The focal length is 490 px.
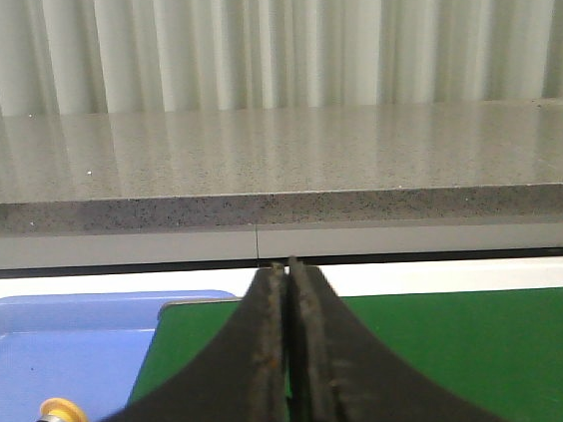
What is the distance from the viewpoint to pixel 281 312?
9.5 centimetres

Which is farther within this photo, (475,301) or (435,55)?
(435,55)

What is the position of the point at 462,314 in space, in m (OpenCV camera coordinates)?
(0.135, 0.077, 0.370)

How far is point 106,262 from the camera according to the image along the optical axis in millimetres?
605

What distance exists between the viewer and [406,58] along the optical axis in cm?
105.0

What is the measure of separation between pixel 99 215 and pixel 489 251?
467mm

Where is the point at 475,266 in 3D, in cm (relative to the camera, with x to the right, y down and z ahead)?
(22.3, 6.4, 56.6)

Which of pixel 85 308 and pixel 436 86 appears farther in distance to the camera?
pixel 436 86

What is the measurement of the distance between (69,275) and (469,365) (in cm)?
47.2

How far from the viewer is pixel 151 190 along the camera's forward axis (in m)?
0.592

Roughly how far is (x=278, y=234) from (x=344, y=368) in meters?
0.522

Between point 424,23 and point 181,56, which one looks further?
point 181,56

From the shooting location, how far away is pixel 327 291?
9.7 cm

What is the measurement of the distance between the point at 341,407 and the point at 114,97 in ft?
3.839

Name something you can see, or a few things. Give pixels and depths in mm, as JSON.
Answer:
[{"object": "button", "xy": [58, 421], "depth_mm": 350}, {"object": "blue tray", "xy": [56, 339], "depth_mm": 476}]

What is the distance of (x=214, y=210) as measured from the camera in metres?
0.573

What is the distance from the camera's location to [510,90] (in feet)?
3.549

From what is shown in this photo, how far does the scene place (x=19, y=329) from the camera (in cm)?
48.5
